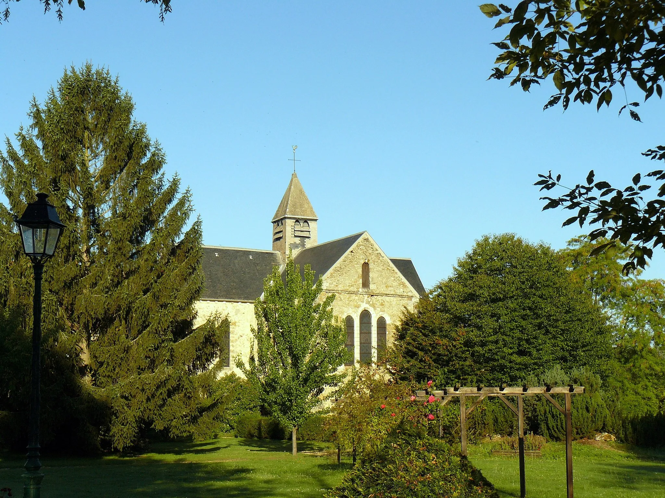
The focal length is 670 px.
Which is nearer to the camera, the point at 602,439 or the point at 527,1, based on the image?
the point at 527,1

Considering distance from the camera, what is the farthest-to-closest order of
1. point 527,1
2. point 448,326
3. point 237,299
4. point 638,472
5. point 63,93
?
point 237,299, point 448,326, point 63,93, point 638,472, point 527,1

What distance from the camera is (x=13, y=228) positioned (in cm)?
2248

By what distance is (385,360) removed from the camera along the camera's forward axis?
3039 centimetres

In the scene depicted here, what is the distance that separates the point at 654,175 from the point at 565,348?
94.0ft

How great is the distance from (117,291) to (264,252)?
77.8 ft

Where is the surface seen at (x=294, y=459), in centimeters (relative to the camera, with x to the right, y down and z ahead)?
(-132, 729, 2309)

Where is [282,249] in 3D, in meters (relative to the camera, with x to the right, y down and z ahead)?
(-3.80, 0.04, 51.00)

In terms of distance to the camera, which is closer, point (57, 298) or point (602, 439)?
point (57, 298)

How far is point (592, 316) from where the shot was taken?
33281 mm

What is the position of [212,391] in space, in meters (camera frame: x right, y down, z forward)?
(-4.30, 5.12, 23.91)

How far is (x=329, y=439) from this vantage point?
2122 centimetres

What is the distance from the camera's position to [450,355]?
3139 cm

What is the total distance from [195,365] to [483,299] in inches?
598

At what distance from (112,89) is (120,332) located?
8.51 metres

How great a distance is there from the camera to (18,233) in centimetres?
2217

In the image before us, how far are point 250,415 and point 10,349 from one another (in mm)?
17111

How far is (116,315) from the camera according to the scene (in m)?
22.3

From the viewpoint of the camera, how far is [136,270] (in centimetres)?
2297

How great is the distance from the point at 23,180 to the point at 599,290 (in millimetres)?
37977

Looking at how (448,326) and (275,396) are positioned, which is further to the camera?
(448,326)

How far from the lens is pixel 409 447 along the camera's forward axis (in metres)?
8.14

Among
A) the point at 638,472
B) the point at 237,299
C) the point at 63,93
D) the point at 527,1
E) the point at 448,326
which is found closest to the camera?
the point at 527,1
